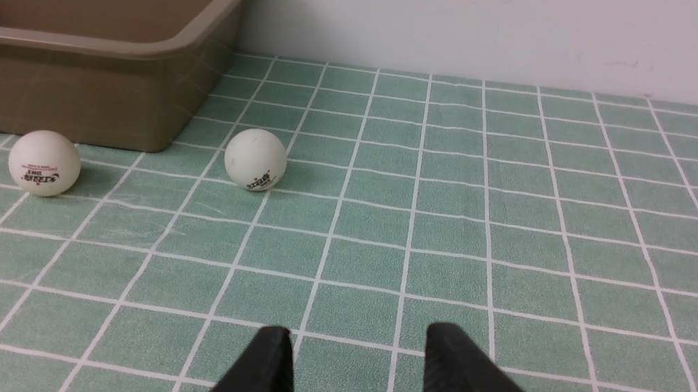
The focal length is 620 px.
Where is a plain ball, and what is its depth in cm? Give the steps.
Location: (43, 155)
Edges: (44, 131), (44, 195)
Apparent span = 195 - 131 = 64 px
Physical span ≈ 3.9 cm
Depth = focal length × physical span / apparent span = 620 × 3.9 / 64 = 37.8 cm
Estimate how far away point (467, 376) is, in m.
0.093
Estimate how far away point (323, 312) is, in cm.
32.9
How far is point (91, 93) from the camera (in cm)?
40.2
